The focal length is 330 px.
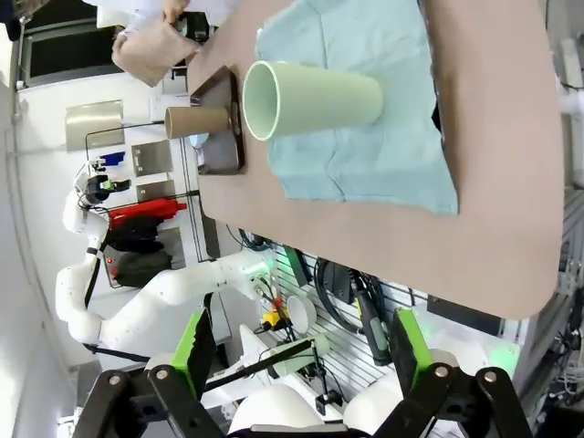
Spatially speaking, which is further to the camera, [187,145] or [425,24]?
[187,145]

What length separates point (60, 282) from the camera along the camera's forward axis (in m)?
0.906

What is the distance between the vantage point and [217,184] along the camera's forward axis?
3.345 feet

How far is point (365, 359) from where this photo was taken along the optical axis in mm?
794

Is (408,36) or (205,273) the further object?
(205,273)

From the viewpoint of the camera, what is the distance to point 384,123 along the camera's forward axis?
0.398 metres

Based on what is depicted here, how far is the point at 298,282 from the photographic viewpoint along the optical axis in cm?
97.2

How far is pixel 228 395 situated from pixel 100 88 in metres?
4.088

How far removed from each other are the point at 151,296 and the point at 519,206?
0.985 meters

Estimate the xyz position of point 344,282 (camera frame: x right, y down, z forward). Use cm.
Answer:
(11.5, 13.4, 77.8)

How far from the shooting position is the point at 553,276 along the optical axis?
253 millimetres

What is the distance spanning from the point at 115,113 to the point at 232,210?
12.457 ft

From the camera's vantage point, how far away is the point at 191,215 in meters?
4.487

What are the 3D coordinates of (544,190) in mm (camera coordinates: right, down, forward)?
(233, -34, 248)

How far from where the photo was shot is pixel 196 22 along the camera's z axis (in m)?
2.594

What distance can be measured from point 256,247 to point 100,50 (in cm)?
405.4

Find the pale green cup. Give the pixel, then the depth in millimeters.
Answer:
[310,99], 321 millimeters

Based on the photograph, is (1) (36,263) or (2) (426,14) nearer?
(2) (426,14)
